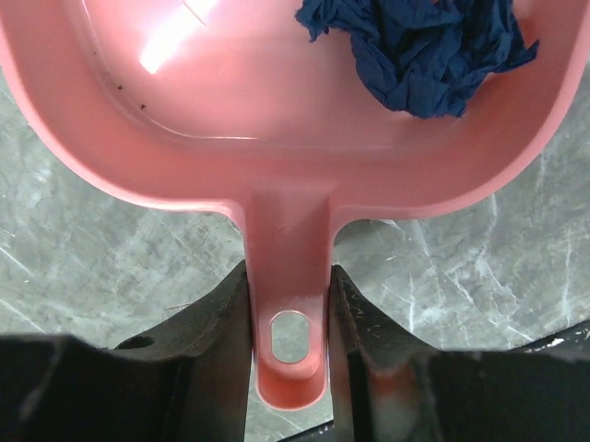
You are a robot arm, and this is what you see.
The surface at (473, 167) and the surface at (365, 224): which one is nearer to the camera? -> The surface at (473, 167).
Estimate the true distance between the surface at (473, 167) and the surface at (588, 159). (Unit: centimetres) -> Around 5.4 cm.
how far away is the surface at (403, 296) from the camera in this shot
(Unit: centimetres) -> Around 17.7 cm.
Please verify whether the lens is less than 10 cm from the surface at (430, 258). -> No.
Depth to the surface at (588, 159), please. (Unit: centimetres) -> Around 13.1 cm.
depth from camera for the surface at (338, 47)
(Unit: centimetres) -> Around 11.7 cm.
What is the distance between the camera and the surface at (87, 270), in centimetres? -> Around 18.2 cm.
